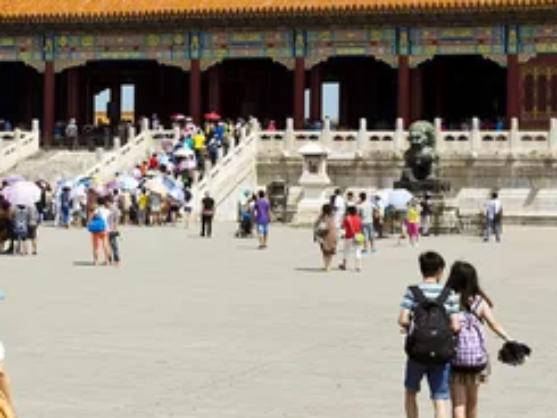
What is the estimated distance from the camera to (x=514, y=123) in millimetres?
48095

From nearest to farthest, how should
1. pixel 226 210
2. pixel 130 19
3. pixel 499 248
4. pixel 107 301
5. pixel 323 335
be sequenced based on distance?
pixel 323 335
pixel 107 301
pixel 499 248
pixel 226 210
pixel 130 19

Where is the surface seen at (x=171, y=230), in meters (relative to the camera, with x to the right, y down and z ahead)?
(-2.45, 0.50, 39.98)

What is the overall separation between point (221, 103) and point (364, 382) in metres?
45.1

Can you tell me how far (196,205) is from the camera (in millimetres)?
42683

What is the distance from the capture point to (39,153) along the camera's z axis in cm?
5046

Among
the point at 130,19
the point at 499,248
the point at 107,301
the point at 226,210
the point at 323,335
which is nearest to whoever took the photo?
the point at 323,335

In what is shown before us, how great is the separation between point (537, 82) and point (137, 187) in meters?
15.7

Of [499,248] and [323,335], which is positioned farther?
[499,248]

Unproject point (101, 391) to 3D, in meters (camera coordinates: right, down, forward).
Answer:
(-1.53, 1.58, 15.07)

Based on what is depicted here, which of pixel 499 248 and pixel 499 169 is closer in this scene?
pixel 499 248

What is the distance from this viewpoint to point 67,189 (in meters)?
41.3

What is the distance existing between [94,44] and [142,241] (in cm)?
2192

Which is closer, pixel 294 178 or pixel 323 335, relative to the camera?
pixel 323 335

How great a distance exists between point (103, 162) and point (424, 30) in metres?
13.3

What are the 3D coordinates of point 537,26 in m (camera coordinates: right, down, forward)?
(7.67, -5.44, 52.19)

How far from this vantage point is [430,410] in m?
14.5

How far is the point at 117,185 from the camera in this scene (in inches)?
1646

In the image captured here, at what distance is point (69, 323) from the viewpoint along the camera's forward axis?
2043 centimetres

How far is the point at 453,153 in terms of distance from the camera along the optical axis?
1864 inches

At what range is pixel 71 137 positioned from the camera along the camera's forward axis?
53.8 meters

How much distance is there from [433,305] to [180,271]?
16.5m

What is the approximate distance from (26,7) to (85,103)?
22.4 feet
